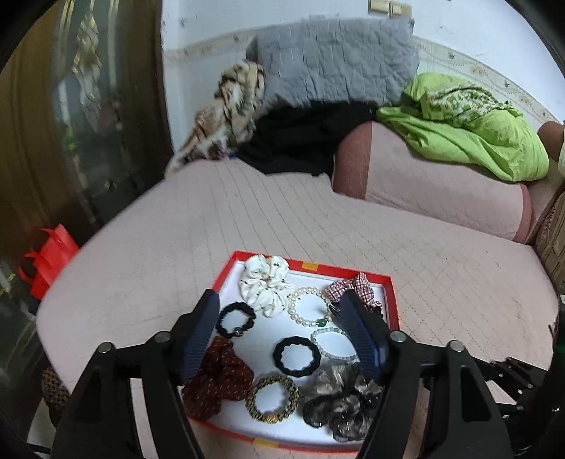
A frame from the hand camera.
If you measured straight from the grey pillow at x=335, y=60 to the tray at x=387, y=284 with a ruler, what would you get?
~66.9 cm

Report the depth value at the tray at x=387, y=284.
The tray at x=387, y=284 sits about 31.6 cm away.

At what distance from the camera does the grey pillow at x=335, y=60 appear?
The depth is 51.1 cm.

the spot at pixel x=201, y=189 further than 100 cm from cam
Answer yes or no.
no

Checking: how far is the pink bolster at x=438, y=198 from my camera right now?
Roughly 50.9 cm.

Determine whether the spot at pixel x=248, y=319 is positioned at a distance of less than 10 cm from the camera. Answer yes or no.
no

